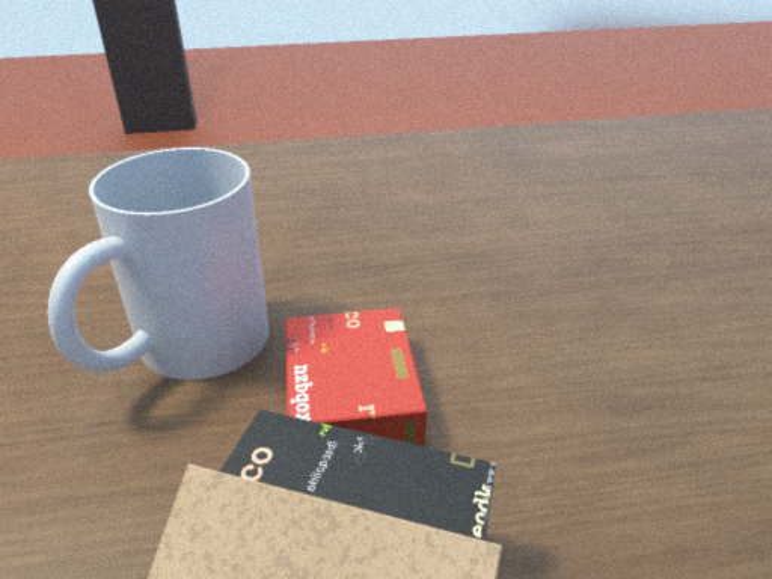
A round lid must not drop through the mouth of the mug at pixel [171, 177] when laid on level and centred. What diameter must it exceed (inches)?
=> 3 in
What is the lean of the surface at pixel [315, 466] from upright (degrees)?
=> 90°
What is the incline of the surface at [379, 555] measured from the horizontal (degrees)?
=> 32°
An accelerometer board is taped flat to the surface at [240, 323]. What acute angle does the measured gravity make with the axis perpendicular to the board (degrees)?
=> 89°
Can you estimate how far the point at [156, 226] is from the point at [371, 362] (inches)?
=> 4 in
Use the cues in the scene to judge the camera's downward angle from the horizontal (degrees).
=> 35°
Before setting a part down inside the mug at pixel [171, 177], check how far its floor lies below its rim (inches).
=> 3 in
